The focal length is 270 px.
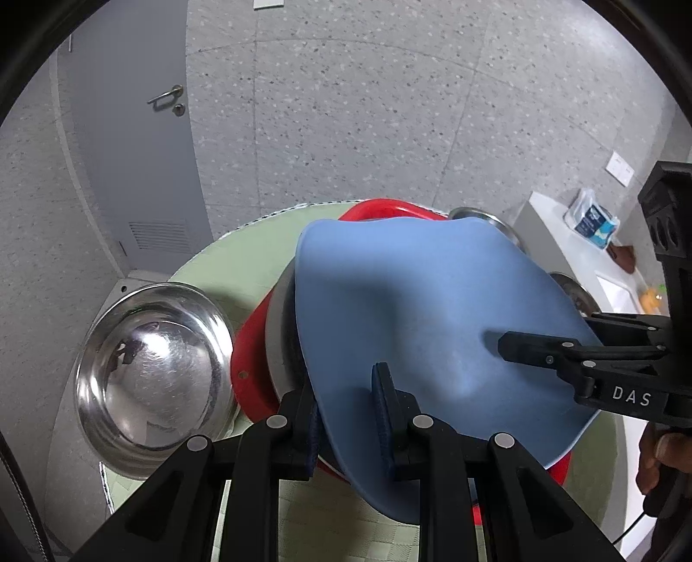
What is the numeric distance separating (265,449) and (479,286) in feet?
0.739

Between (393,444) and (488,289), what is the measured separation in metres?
0.198

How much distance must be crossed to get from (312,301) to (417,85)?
0.714m

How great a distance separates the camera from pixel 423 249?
228 millimetres

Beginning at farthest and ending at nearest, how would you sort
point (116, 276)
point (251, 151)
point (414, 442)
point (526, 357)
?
point (116, 276)
point (251, 151)
point (526, 357)
point (414, 442)

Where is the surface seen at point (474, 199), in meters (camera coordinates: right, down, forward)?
(0.451, -0.314, 0.806)

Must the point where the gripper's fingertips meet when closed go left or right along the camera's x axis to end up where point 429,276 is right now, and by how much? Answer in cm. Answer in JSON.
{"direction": "right", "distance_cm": 7.5}

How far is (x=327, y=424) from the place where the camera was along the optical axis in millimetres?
101

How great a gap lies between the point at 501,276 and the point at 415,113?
621 millimetres

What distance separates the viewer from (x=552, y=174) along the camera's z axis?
65.7cm

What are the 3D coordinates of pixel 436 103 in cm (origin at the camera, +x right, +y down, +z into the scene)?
(25.8, -51.7, 58.1)

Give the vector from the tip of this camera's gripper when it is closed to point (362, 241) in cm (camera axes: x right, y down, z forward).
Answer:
(1.6, -7.3, 7.8)

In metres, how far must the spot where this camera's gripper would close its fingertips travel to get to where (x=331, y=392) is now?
0.018

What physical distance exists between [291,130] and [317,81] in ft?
0.571

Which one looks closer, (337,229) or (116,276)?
(337,229)

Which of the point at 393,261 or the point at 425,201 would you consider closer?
the point at 393,261

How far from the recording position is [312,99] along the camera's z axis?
60.9 cm

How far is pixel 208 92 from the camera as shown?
1.895ft

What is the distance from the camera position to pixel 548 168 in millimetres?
644

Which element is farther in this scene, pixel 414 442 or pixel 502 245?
pixel 502 245

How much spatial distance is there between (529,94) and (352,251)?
2.646 ft

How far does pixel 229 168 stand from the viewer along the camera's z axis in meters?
0.803

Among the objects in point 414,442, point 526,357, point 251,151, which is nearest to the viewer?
point 414,442

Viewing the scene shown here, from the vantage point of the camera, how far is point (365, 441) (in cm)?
10.3

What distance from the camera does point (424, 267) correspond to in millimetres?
227

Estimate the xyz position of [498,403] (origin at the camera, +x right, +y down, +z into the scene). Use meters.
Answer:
(0.121, 0.088, 0.171)

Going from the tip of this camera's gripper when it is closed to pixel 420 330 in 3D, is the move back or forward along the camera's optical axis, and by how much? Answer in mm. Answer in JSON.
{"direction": "forward", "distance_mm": 77}
